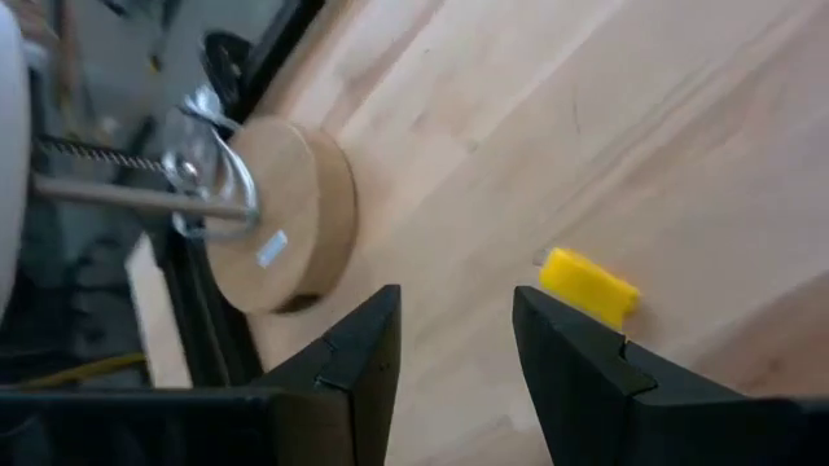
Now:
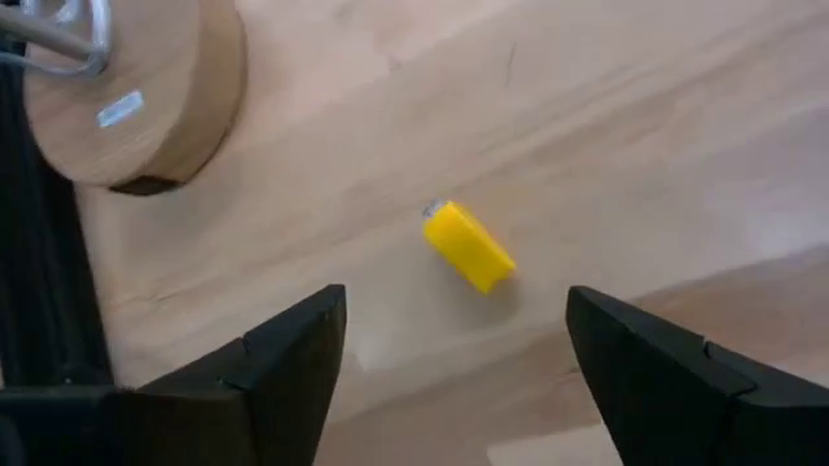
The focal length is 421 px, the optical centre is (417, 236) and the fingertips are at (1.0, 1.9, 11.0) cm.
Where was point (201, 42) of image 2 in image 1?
[320, 182]
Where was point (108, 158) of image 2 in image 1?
[268, 289]
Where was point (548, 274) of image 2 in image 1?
[673, 296]
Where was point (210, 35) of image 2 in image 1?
[325, 175]
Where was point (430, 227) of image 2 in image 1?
[545, 274]
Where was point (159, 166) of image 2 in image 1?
[306, 285]
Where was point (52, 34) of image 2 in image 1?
[221, 208]
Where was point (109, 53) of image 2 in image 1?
[259, 210]
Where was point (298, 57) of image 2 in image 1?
[393, 168]
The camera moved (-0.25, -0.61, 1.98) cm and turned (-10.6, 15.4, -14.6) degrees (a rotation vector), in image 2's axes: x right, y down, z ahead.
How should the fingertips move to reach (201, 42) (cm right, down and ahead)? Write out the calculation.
In image 1: (320, 182)
Lens distortion: small, but the parallax is too slight for a reliable depth
Depth ≈ 20.5 cm
Right of the camera ≈ -10.7 cm
Down from the camera ≈ -9.6 cm
Offset = (right, down, depth) - fingertips = (-10.7, -9.6, 20.5) - (1.0, 1.9, 11.0) = (-11.7, -11.5, 9.5) cm
Between the fingers? no
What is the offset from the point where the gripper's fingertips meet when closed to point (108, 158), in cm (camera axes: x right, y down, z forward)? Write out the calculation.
In image 1: (268, 289)
Lens distortion: small, but the parallax is too slight for a reliable depth
Depth ≈ 22.0 cm
Right of the camera ≈ -16.4 cm
Down from the camera ≈ -4.1 cm
Offset = (right, down, depth) - fingertips = (-16.4, -4.1, 22.0) - (1.0, 1.9, 11.0) = (-17.4, -6.0, 11.0) cm
Between the fingers? no
